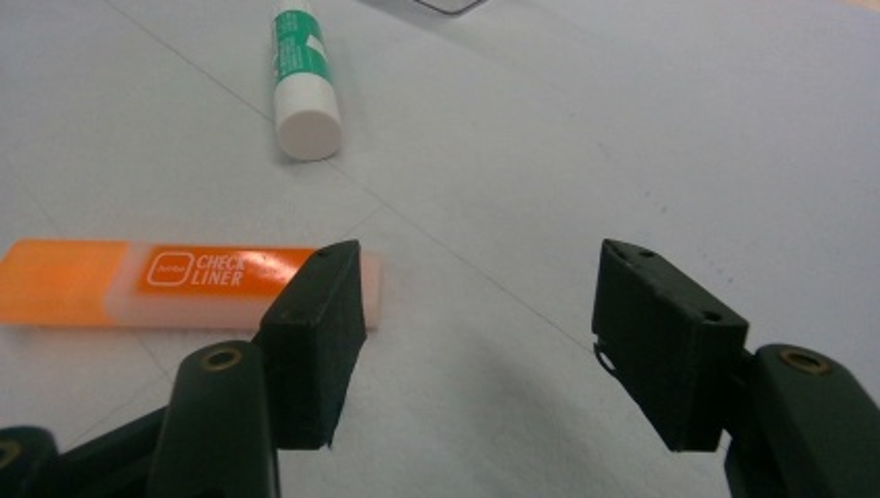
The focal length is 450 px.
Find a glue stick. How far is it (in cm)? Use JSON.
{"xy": [306, 111], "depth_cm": 17.1}
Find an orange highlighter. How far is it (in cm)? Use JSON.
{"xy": [75, 283], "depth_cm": 13.3}
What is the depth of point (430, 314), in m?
0.15
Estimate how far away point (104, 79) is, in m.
0.23
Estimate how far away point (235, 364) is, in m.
0.07
